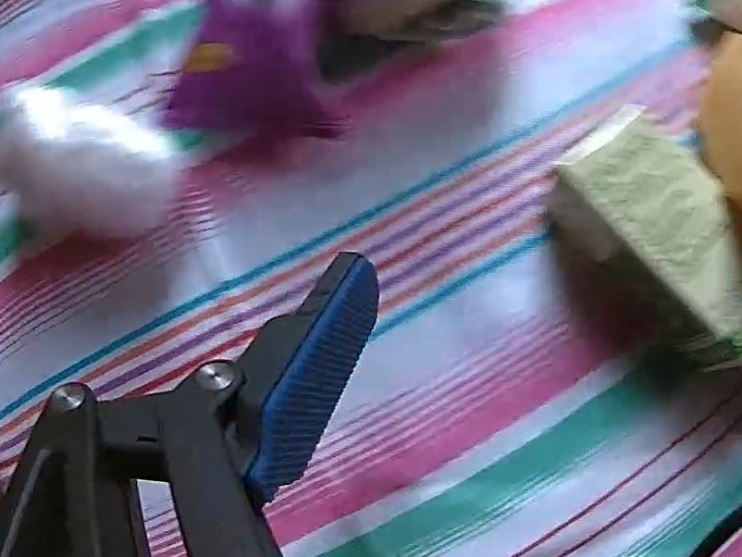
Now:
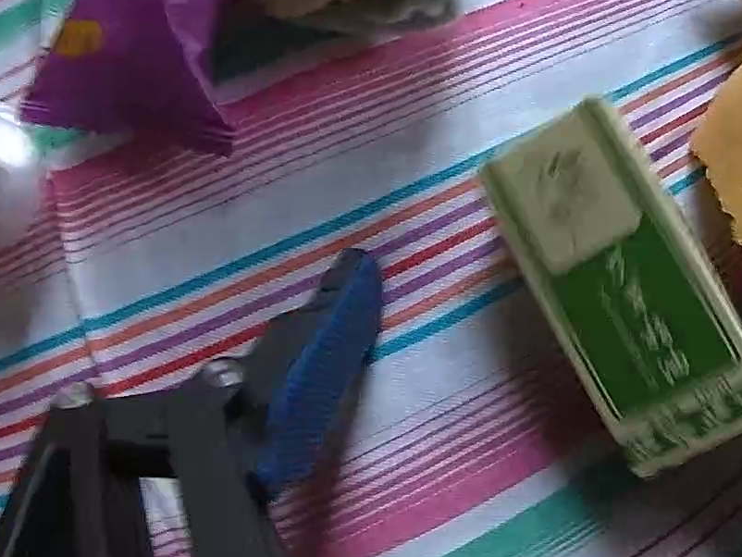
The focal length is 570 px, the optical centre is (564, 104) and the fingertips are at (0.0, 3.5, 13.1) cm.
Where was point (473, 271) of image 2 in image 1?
[532, 214]
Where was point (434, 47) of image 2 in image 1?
[488, 44]
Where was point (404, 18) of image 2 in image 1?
[463, 24]
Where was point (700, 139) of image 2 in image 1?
[700, 110]
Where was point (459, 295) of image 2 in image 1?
[522, 233]
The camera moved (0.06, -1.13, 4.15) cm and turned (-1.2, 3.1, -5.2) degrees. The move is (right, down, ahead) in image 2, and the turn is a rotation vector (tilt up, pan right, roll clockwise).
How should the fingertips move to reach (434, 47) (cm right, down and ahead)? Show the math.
Same point in image 1: (488, 44)
Lens distortion: too large to triangulate
Estimated depth ≈ 15.0 cm
Right of the camera = (x - centre x) × depth / focal length = (434 - 564) × 15.0 / 570 = -3.4 cm
Down from the camera = (y - centre y) × depth / focal length = (47 - 104) × 15.0 / 570 = -1.5 cm
Offset = (right, down, depth) - fingertips = (-3.4, -1.5, 15.0) - (0.0, 3.5, 13.1) = (-3.4, -5.0, 1.9) cm
Between the fingers? no
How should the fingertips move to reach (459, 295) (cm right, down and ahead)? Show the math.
Same point in image 1: (522, 233)
Lens distortion: too large to triangulate
Estimated depth ≈ 12.2 cm
Right of the camera ≈ -2.4 cm
Down from the camera ≈ 4.3 cm
Offset = (right, down, depth) - fingertips = (-2.4, 4.3, 12.2) - (0.0, 3.5, 13.1) = (-2.4, 0.8, -0.9) cm
Between the fingers? maybe
